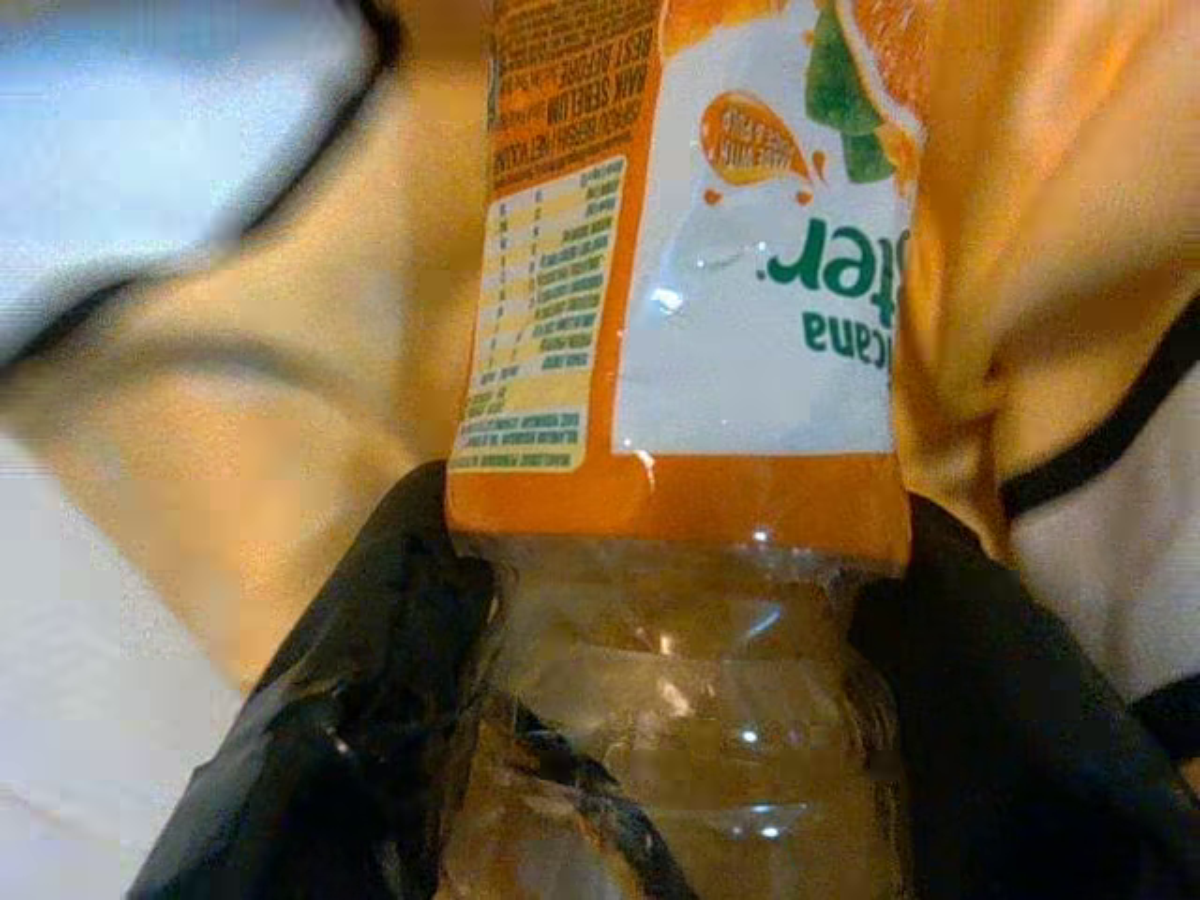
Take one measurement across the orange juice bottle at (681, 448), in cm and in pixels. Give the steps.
Actual span ≈ 4.1 cm
Opposite edges: (455, 443), (892, 453)
Span in pixels = √((892 − 455)² + (453 − 443)²) = 437 px
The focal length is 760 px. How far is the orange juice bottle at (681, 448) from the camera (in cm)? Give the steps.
Distance = focal length × actual span / span in pixels = 760 × 4.1 / 437 = 7.1 cm
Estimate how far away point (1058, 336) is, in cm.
8.2
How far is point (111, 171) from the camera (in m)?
0.093
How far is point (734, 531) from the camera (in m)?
0.065
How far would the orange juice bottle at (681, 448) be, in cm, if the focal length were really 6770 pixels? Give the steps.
Distance = focal length × actual span / span in pixels = 6770 × 4.1 / 437 = 63.5 cm
